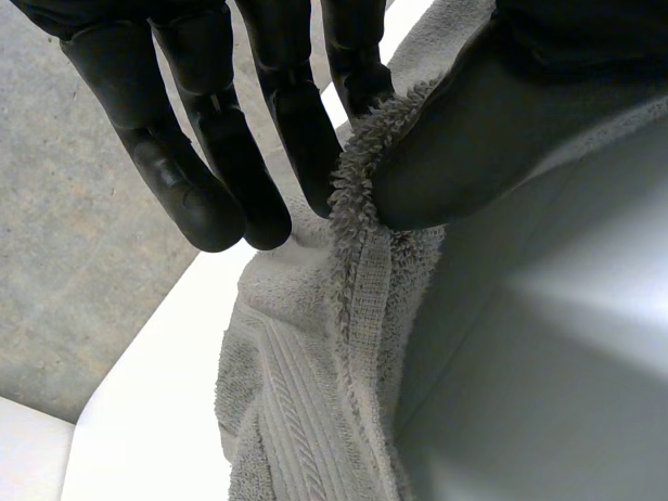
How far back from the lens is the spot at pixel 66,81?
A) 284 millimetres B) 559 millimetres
B
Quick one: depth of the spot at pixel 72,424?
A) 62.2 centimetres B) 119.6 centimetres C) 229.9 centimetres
A
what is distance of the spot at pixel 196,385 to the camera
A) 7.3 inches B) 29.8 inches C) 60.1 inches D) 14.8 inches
D
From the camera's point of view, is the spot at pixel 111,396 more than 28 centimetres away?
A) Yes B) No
A
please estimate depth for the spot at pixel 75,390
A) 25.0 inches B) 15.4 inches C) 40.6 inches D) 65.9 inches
A
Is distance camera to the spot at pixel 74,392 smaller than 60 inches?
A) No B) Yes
B
